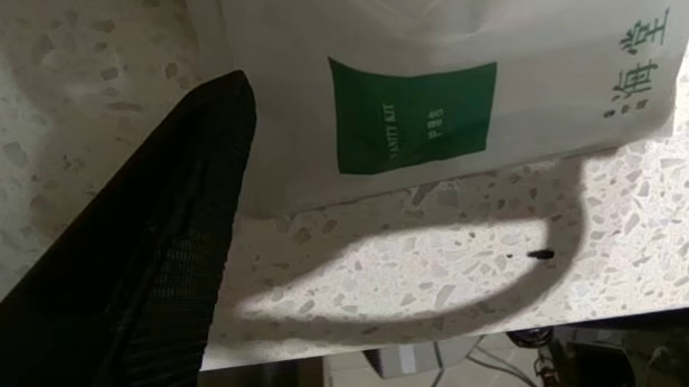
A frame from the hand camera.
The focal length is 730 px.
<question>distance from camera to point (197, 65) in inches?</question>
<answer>Approx. 5.4 inches.</answer>
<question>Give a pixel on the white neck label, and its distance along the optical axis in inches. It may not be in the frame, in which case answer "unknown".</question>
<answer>unknown</answer>
